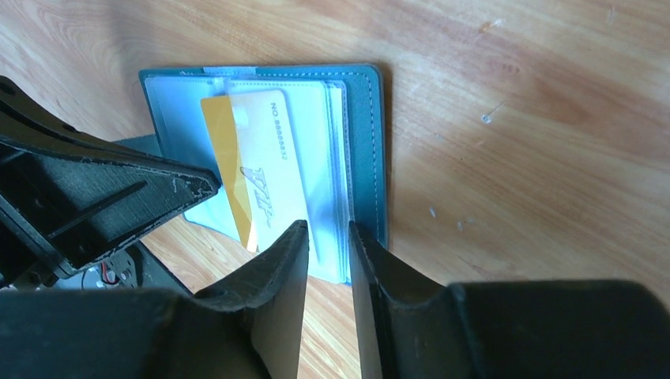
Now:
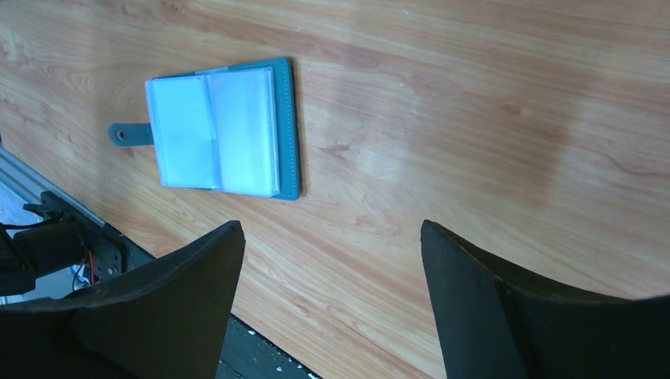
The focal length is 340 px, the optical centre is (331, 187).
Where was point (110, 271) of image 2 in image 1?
[123, 275]
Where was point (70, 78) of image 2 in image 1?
[44, 19]
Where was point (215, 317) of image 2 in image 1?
on the gripper
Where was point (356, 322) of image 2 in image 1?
out of view
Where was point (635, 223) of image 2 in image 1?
out of view
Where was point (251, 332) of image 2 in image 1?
out of view
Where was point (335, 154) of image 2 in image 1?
hidden
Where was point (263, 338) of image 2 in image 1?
out of view
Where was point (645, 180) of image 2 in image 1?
out of view
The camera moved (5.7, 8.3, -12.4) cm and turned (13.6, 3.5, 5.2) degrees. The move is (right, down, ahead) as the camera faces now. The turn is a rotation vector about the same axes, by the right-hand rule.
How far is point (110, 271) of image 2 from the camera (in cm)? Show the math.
In image 1: (123, 275)
Lens distortion: small
Corrected for the turn = (123, 275) rotated by (-13.6, -3.5, -5.2) degrees = (83, 398)
Parallax in y = 398 - 271 = 127 px
Pixels from centre = 398 - 187 = 211 px
Depth = (focal length * move down - pixels from centre * move ahead) / parallax = (340 * 8.3 - 211 * (-12.4)) / 127 = (2822 - (-2616.4)) / 127 = 5438.4 / 127 = 42.8 cm
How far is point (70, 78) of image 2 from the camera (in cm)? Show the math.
In image 1: (44, 19)
Lens distortion: small
Corrected for the turn = (44, 19) rotated by (-13.6, -3.5, -5.2) degrees = (20, 130)
Parallax in y = 130 - 78 = 52 px
Pixels from centre = 130 - 187 = -57 px
Depth = (focal length * move down - pixels from centre * move ahead) / parallax = (340 * 8.3 - (-57) * (-12.4)) / 52 = (2822 - 706.8) / 52 = 2115.2 / 52 = 40.7 cm
